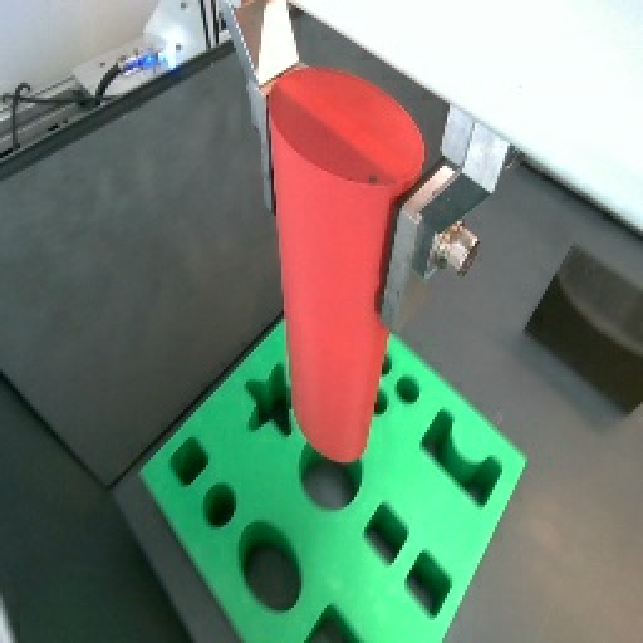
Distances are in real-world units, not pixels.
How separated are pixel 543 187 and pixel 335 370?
0.550 metres

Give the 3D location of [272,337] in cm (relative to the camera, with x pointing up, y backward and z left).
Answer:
(-1.0, -38.3, 4.0)

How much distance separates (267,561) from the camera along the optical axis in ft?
1.106

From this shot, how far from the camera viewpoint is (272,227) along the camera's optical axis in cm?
44.5

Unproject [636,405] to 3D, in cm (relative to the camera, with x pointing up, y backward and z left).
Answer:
(-6.3, -40.0, -33.1)

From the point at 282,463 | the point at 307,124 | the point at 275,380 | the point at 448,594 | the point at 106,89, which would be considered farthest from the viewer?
the point at 106,89

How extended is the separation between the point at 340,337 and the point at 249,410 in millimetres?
198

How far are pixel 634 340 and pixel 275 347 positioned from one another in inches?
16.17

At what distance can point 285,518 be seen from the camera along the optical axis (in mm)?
306

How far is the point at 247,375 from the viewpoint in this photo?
36.4cm

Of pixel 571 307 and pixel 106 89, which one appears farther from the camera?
pixel 106 89

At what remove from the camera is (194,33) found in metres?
0.553

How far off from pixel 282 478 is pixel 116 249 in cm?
21.4

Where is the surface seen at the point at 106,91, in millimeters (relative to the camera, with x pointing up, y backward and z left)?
(284, -633, 337)

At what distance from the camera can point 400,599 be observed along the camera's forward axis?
0.924 ft

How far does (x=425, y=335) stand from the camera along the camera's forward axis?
0.452 metres

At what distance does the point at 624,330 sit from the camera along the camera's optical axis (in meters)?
0.452

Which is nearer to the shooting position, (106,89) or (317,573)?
(317,573)

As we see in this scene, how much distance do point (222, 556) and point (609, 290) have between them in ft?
1.561

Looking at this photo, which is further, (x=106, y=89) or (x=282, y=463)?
(x=106, y=89)

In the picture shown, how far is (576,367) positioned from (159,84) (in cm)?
50.5

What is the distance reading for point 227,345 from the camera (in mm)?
419

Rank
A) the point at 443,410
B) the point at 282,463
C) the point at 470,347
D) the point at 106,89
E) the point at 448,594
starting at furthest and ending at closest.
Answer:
the point at 106,89 → the point at 470,347 → the point at 443,410 → the point at 282,463 → the point at 448,594
